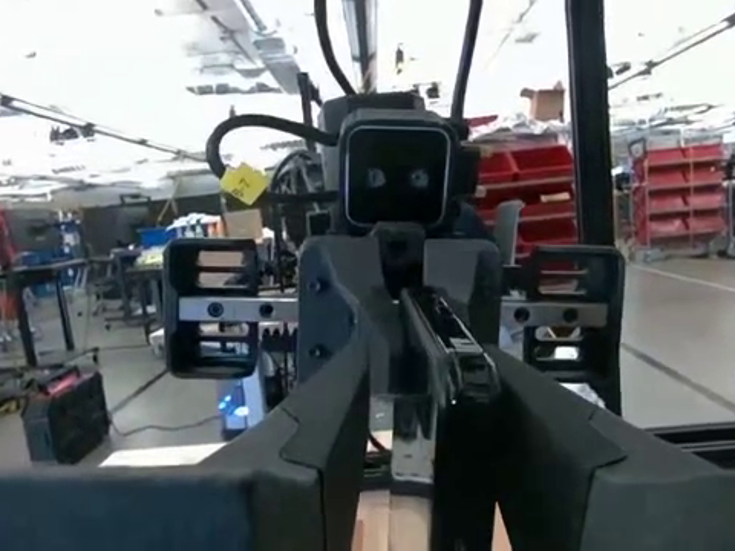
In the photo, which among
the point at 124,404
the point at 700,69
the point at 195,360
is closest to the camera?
the point at 195,360

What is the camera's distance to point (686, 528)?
0.05m

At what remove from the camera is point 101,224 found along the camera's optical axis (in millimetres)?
5014

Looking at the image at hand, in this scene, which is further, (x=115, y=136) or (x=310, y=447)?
(x=115, y=136)

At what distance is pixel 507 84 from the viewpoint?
15.671 feet

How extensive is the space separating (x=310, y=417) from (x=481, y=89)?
5.21 m

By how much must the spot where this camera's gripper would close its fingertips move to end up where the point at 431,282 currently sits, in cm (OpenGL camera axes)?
(1.0, 1.7, -7.0)

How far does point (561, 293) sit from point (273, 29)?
4623 mm

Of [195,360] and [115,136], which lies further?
[115,136]

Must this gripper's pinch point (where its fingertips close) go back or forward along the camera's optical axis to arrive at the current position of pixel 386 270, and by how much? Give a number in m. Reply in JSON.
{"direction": "forward", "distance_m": 0.083}

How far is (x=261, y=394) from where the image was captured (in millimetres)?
2486

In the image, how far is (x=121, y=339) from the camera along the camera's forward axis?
16.941 feet

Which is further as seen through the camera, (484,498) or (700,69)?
(700,69)

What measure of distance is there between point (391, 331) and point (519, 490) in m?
0.06

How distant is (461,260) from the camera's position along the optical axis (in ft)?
0.60

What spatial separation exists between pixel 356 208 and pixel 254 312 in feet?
0.21

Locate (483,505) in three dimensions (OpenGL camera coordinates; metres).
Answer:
(0.021, -0.042, -0.088)

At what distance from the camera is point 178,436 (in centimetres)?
295.9

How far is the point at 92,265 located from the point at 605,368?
5.56 m

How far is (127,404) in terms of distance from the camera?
140.79 inches

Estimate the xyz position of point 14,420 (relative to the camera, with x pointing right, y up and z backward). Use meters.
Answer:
(-2.443, -1.003, -3.445)

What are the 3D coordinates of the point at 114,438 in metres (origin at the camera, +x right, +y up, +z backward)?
(-1.527, -0.984, -2.997)

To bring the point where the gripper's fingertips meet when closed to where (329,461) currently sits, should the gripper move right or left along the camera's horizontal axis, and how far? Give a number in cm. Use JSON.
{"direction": "left", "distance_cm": 1.7}

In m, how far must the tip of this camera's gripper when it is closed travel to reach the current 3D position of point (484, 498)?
0.03

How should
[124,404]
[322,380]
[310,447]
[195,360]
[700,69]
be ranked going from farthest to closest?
[700,69] → [124,404] → [195,360] → [322,380] → [310,447]

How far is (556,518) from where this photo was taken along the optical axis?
7.2cm

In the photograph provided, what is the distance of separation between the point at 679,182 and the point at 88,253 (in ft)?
20.13
